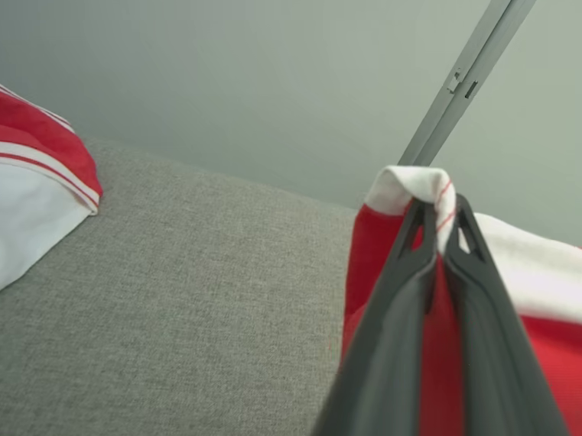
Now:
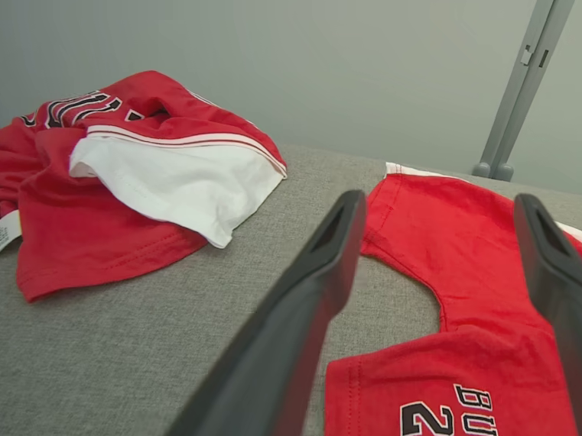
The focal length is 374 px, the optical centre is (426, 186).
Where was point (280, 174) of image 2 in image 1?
[85, 208]
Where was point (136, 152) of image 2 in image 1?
out of view
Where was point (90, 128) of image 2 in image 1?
out of view
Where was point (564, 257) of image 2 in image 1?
on the gripper
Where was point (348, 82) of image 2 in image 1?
[240, 69]
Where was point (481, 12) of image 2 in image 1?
[413, 24]
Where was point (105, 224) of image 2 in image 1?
out of view
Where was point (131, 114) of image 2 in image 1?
out of view
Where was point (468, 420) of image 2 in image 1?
out of view
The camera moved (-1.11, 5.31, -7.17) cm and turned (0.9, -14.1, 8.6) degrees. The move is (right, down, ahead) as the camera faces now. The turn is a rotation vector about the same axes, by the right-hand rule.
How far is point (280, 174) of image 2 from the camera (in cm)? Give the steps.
Match in image 1: (85, 208)
Lens distortion: too large to triangulate
Estimated depth ≈ 32.9 cm
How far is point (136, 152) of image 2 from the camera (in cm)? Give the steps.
Match in image 1: out of view, so can't triangulate
Estimated depth ≈ 24.1 cm
